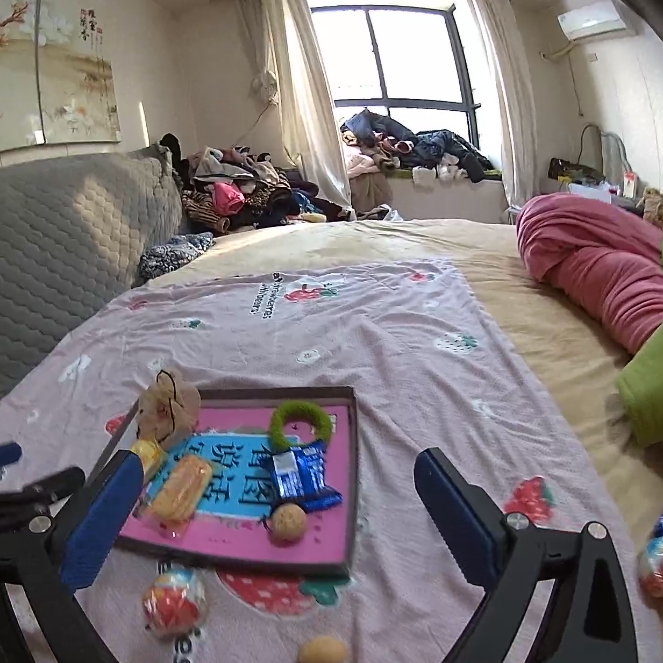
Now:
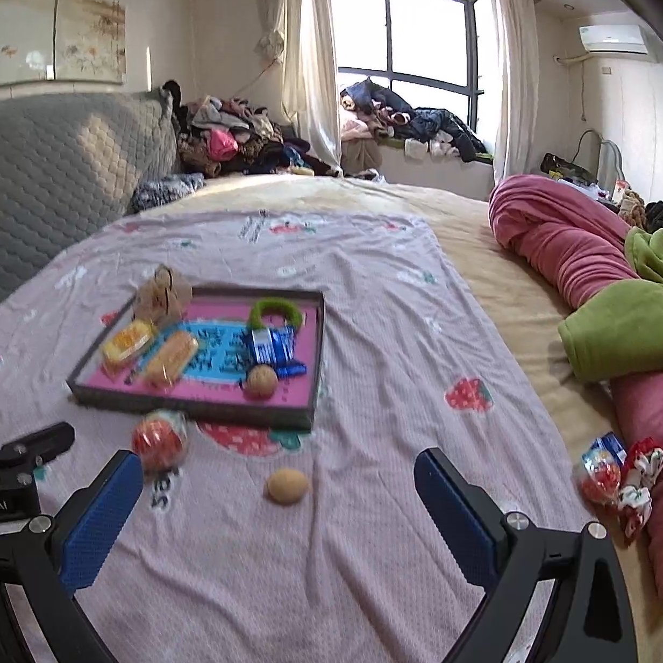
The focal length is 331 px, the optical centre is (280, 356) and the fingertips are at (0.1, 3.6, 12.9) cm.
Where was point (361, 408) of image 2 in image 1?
[407, 544]
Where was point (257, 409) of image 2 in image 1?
[285, 564]
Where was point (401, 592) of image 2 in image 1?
out of view
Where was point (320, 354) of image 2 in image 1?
[355, 473]
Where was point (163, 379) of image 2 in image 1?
[174, 520]
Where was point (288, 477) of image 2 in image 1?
[323, 648]
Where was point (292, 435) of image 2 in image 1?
[327, 586]
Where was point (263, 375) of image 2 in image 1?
[289, 519]
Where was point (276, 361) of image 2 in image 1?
[303, 494]
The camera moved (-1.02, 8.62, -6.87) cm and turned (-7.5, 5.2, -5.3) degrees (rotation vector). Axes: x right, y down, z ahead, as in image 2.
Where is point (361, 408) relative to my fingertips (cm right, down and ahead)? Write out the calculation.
Match in image 1: (407, 544)
Lens distortion: too large to triangulate
Depth ≈ 34.1 cm
Right of the camera ≈ 8.6 cm
Down from the camera ≈ 5.5 cm
Offset = (right, down, depth) - fingertips = (8.6, 5.5, 34.1) - (0.1, 3.6, 12.9) = (8.5, 1.9, 21.2) cm
Between the fingers? no
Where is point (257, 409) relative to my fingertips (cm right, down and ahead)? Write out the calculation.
Match in image 1: (285, 564)
Lens distortion: too large to triangulate
Depth ≈ 31.7 cm
Right of the camera = (x - centre x) · depth / focal length = (257 - 280) · 31.7 / 331 = -2.2 cm
Down from the camera = (y - centre y) · depth / focal length = (409 - 356) · 31.7 / 331 = 5.1 cm
Offset = (right, down, depth) - fingertips = (-2.2, 5.1, 31.7) - (0.1, 3.6, 12.9) = (-2.3, 1.5, 18.8) cm
Between the fingers? no
